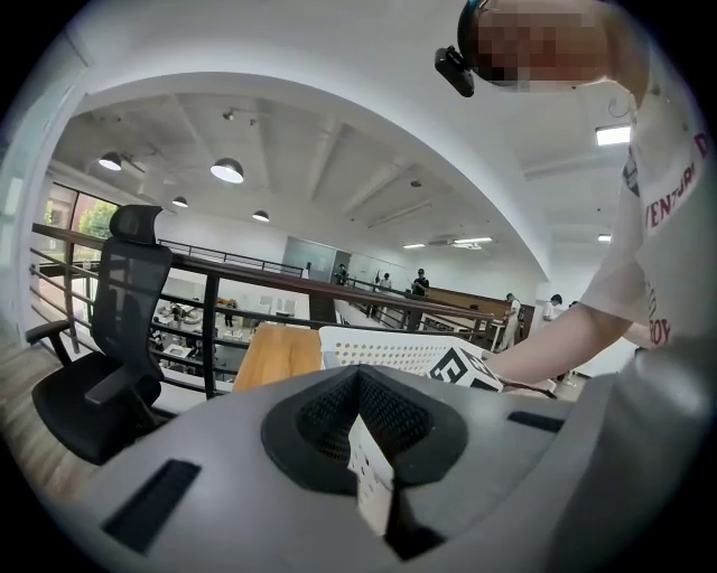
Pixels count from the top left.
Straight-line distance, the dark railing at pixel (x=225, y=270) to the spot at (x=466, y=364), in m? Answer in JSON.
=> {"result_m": 0.92}
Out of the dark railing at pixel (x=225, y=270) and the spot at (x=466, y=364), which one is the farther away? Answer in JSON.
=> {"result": "dark railing at pixel (x=225, y=270)"}
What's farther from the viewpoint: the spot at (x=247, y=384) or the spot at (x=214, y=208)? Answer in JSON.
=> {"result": "spot at (x=214, y=208)"}
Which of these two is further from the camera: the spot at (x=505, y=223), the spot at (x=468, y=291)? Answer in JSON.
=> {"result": "spot at (x=468, y=291)"}
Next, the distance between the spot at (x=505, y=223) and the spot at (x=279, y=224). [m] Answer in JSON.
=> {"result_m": 6.39}
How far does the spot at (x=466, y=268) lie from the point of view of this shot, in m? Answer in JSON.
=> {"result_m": 5.16}
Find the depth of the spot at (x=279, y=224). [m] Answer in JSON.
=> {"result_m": 5.71}
